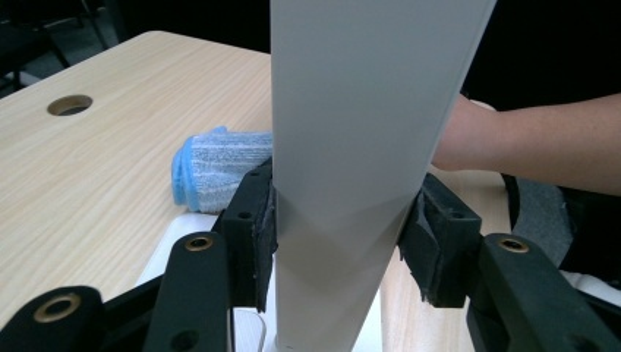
In this image, the depth of pixel (x=542, y=163) is roughly 25 cm.
Pixel (x=381, y=109) lies at roughly 7 cm from the camera.
Comparing how far pixel (x=314, y=313) and pixel (x=153, y=128) are from the camera, the nearer is pixel (x=314, y=313).
The real-world distance between pixel (x=78, y=162) and pixel (x=153, y=128) is approximately 8 cm.
The depth of pixel (x=192, y=100) is 42 cm.
Going straight from pixel (x=314, y=313) to pixel (x=542, y=163) covers 23 cm.
Looking through the camera, pixel (x=78, y=162) is about 32 cm away.
